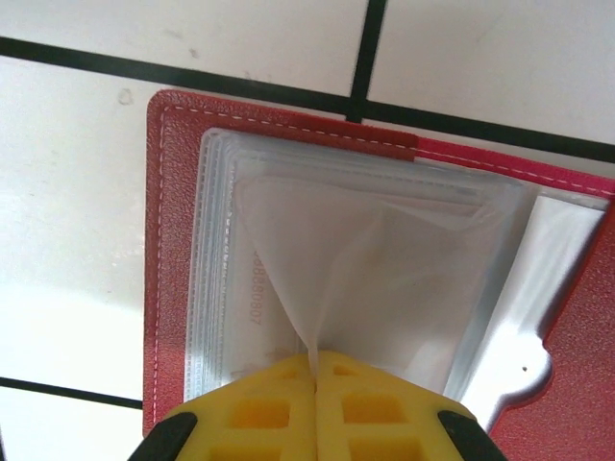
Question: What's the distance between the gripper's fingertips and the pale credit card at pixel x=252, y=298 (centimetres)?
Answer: 2.4

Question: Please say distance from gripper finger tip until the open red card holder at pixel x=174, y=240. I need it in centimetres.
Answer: 4.8

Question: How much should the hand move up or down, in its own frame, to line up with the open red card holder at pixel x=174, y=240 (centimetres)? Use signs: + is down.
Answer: -3.0

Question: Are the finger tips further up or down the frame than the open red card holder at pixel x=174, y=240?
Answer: down

